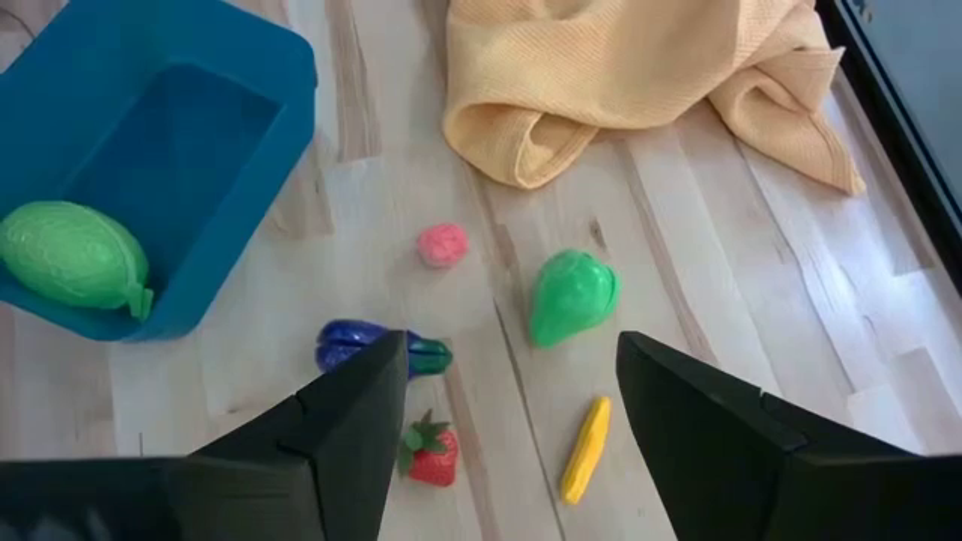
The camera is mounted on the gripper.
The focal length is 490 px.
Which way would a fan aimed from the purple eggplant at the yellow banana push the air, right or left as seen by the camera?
right
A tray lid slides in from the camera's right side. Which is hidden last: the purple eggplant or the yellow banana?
the purple eggplant
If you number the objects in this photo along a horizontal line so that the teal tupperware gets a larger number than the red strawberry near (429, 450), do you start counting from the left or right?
right
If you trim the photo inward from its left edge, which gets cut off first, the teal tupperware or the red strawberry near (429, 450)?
the teal tupperware
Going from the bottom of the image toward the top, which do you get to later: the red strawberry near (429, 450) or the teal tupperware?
the teal tupperware
